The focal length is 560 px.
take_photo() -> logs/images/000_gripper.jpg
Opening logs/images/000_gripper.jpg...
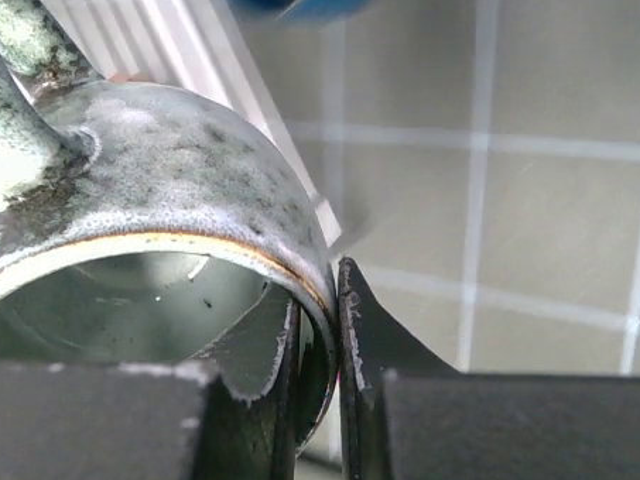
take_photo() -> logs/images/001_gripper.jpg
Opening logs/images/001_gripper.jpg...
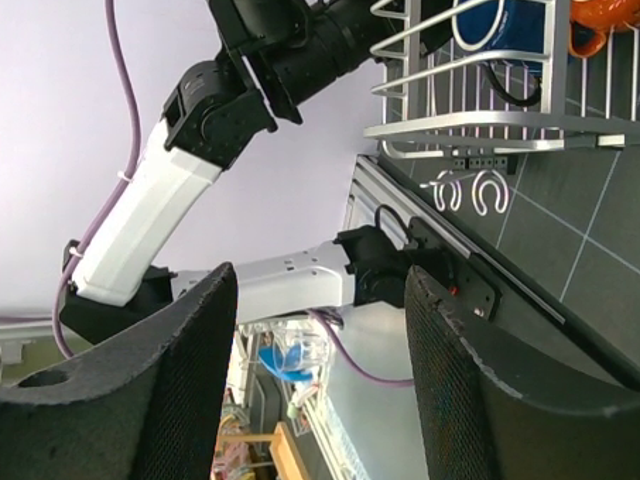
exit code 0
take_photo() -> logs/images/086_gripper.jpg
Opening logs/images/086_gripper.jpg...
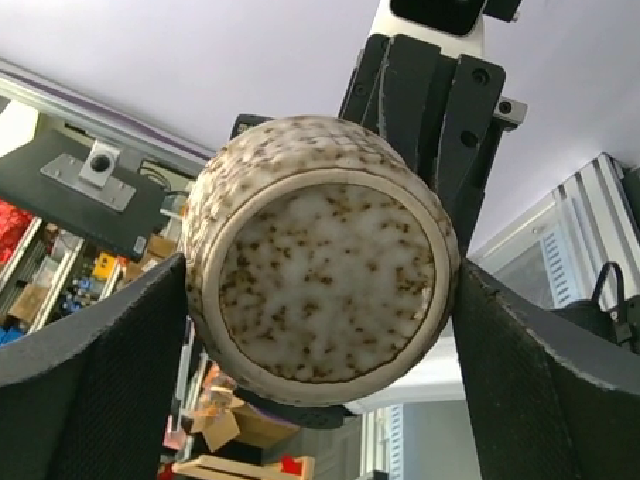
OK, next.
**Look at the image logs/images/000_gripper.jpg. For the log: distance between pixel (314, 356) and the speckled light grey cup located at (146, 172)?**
2.2 inches

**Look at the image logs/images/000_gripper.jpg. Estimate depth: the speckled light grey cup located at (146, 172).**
3.9 inches

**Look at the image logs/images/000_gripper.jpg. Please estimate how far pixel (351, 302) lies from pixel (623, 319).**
11.9 inches

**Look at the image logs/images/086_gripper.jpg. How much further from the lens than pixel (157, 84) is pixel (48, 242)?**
133.4 inches

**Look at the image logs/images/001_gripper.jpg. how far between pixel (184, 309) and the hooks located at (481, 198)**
18.6 inches

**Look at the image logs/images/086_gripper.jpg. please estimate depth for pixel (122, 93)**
28.2 inches

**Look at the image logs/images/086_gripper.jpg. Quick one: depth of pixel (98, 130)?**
28.9 inches

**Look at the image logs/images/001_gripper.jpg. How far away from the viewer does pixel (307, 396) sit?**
47.2 inches

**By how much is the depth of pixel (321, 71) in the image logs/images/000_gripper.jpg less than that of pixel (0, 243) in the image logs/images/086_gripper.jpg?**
134.7 inches

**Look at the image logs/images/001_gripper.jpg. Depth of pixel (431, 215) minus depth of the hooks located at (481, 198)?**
8.0 inches

